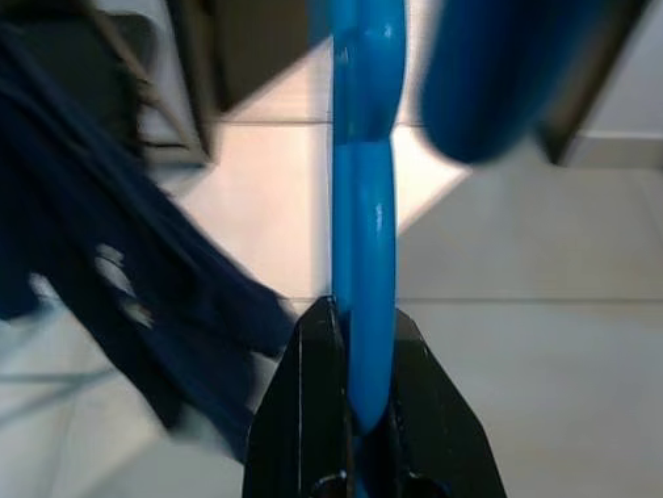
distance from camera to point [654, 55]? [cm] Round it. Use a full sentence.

Point [654, 55] has a depth from the camera of 89 cm.

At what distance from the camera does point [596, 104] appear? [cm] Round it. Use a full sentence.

As far as I can tell, point [596, 104] is 96 cm from the camera.

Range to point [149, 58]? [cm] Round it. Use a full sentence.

Seen from the camera, point [149, 58] lies at a depth of 78 cm.

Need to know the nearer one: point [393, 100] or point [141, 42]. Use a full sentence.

In the depth comparison of point [393, 100] and point [141, 42], the closer one is point [393, 100].

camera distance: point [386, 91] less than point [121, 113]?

yes

